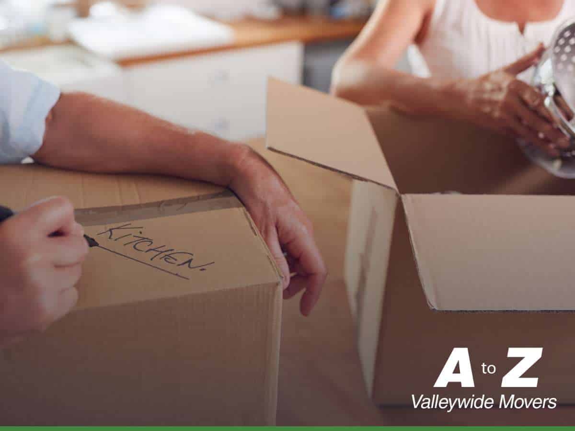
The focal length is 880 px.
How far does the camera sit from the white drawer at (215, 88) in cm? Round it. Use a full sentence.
The white drawer at (215, 88) appears at a camera distance of 309 cm.
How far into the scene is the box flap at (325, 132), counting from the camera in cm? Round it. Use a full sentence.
By my estimate, the box flap at (325, 132) is 128 cm from the camera.
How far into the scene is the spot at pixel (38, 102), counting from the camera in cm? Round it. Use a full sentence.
The spot at pixel (38, 102) lies at roughly 129 cm from the camera.
